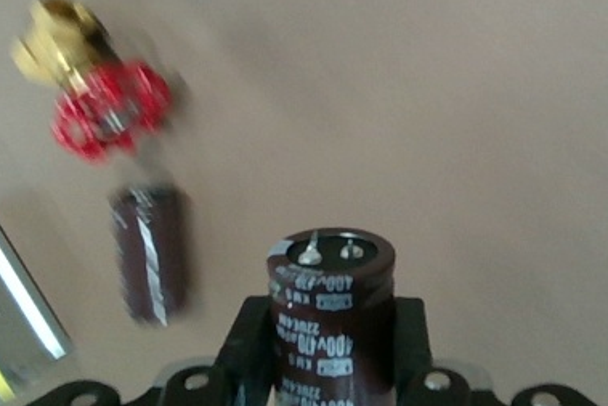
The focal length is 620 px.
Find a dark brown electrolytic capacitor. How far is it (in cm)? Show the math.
Position in the image: (336, 312)
Edge pixels: (275, 341), (393, 341)
Apparent size = 393 - 275 = 118 px
True size ~ 2.7 cm
Distance = focal length * true size / apparent size = 620 * 2.7 / 118 = 14.2 cm
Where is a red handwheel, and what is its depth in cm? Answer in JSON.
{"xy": [93, 90], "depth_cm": 25.4}
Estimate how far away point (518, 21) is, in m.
0.241
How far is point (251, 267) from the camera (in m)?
0.305
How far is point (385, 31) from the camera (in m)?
0.257
